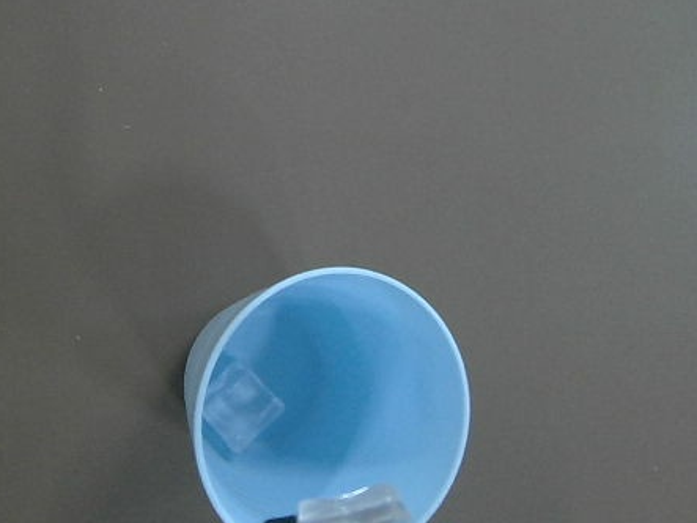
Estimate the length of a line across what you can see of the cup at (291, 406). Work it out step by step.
True size ≈ 7.8 cm
Opposite edges: (187, 418), (465, 388)
Size in the image = sqrt((465 - 187)^2 + (418 - 388)^2) = 280 px
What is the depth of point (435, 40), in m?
0.312
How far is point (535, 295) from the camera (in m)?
0.311
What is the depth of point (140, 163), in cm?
26.6
